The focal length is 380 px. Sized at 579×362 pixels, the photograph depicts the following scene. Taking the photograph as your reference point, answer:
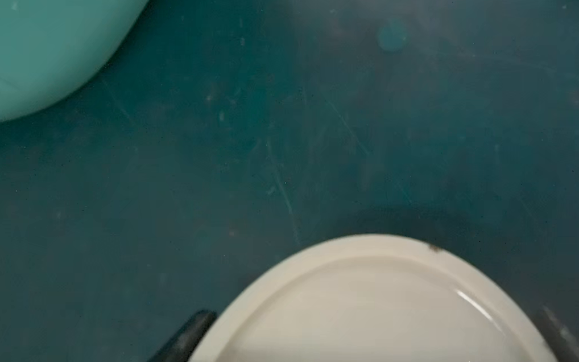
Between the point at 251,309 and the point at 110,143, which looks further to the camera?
the point at 110,143

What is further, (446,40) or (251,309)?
(446,40)

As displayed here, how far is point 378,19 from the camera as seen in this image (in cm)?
13.7

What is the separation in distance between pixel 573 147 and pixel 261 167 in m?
0.100

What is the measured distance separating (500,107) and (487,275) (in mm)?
51

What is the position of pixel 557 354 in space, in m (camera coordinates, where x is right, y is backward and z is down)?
(0.051, -0.070, 0.031)

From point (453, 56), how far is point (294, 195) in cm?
7.2

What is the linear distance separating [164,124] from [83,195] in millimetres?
31

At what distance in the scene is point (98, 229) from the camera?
5.40 inches

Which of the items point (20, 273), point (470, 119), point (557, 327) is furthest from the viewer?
point (20, 273)

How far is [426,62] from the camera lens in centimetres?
12.7

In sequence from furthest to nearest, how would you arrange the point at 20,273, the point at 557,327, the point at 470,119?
the point at 20,273
the point at 470,119
the point at 557,327

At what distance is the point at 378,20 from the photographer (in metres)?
0.136

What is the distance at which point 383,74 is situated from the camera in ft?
0.424

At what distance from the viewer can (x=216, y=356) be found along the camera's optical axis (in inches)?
3.42

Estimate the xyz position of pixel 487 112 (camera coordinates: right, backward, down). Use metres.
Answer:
(0.066, -0.116, -0.021)

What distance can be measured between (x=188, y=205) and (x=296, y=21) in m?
0.073

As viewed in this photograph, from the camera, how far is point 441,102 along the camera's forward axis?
12.1 centimetres

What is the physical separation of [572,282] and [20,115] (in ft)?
0.595

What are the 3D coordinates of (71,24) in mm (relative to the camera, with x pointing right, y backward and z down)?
(-69, -136, -49)

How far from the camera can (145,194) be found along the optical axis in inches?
5.38

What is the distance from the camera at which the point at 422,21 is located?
13.2 cm

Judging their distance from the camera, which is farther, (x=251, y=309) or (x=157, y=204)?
(x=157, y=204)
